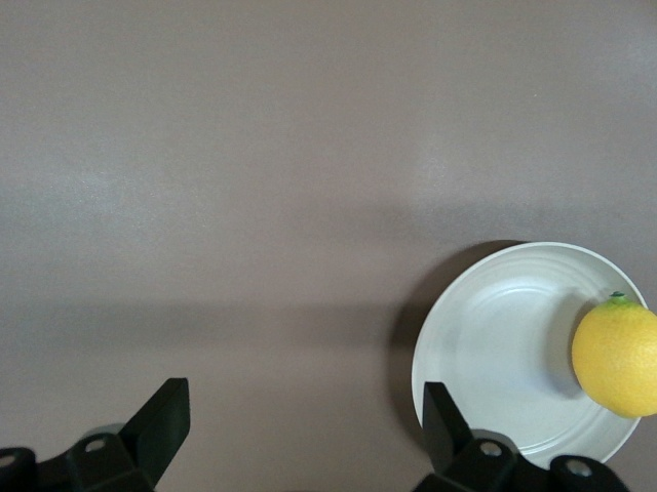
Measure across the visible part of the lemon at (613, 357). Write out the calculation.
Physical size ≈ 8.5 cm
Endpoints: (613, 295), (613, 412)
Size in the image = 412 − 295 = 117 px
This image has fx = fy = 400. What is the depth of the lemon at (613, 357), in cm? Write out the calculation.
Depth = focal length × physical size ÷ size in the image = 400 × 8.5 ÷ 117 = 29.1 cm
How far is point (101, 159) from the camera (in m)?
0.277
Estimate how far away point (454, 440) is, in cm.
11.5
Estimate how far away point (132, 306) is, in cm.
28.9
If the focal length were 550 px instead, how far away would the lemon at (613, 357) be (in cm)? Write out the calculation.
Depth = focal length × physical size ÷ size in the image = 550 × 8.5 ÷ 117 = 40.0 cm
